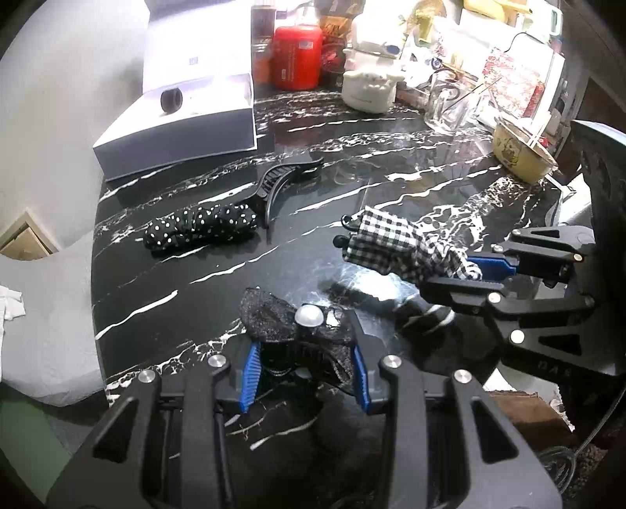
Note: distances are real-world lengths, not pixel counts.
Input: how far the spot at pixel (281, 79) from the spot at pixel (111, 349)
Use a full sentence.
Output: The real-world distance between the spot at pixel (281, 79) and the spot at pixel (111, 349) is approximately 53.6 cm.
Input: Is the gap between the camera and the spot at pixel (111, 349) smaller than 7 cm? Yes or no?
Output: No.
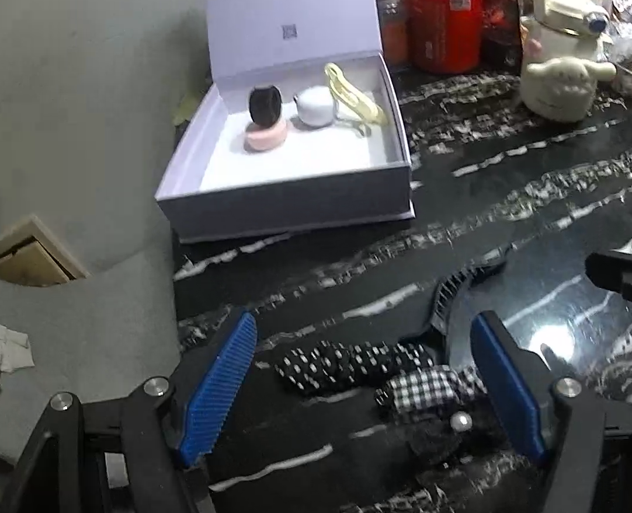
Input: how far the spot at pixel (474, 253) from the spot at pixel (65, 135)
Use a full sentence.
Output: The real-world distance between the spot at pixel (474, 253) and the spot at pixel (65, 135) is approximately 70.6 cm.
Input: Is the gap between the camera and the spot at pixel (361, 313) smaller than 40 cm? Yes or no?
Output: Yes.
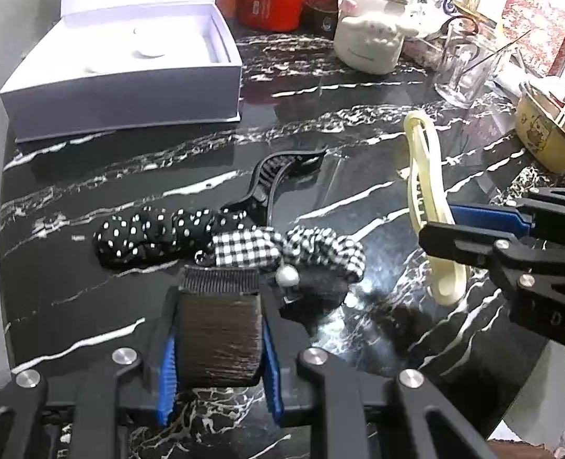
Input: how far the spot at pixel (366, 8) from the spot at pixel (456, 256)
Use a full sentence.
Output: The real-world distance between the spot at pixel (366, 8) and the spot at pixel (456, 256) is approximately 33.5 cm.
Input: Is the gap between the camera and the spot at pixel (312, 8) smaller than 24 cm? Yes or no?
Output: No.
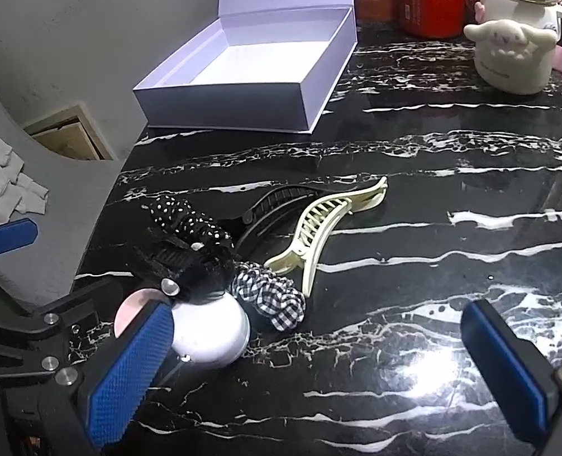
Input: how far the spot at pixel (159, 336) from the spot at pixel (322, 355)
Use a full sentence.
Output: The real-world distance between the spot at pixel (159, 336) and the spot at pixel (322, 355) is approximately 11.9 cm.
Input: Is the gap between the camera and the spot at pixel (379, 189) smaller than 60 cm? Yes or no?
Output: Yes.
